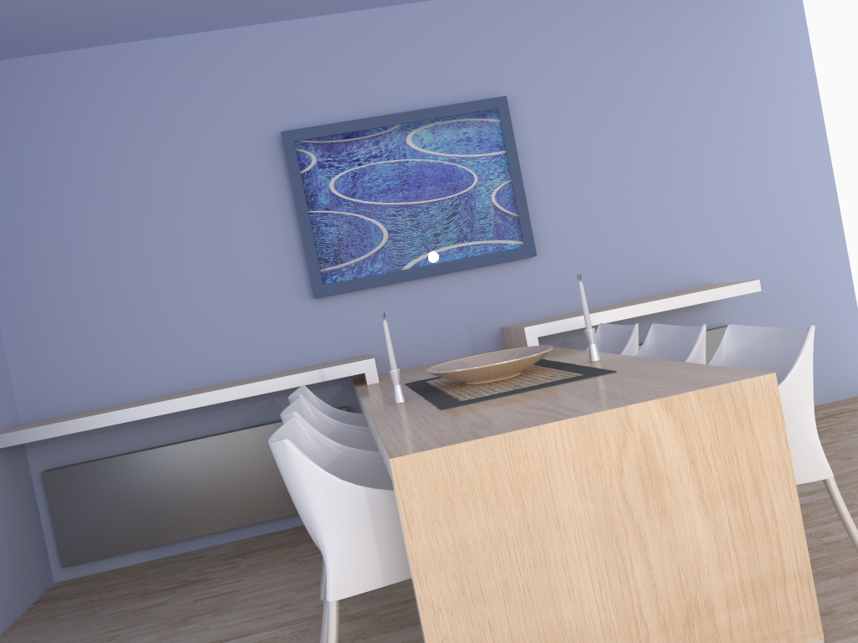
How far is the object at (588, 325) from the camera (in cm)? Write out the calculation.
Edge pixels: (581, 274), (595, 362)
True span: about 33.9 cm
Span in pixels = sqrt((595 - 581)^2 + (362 - 274)^2) = 89 px
Focal length: about 740 px
Distance from the camera = focal length * true span / span in pixels = 740 * 33.9 / 89 = 281.9 cm
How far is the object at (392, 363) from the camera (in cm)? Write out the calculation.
Edge pixels: (383, 310), (398, 403)
True span: about 34.4 cm
Span in pixels = sqrt((398 - 383)^2 + (403 - 310)^2) = 94 px
Distance from the camera = focal length * true span / span in pixels = 740 * 34.4 / 94 = 270.8 cm
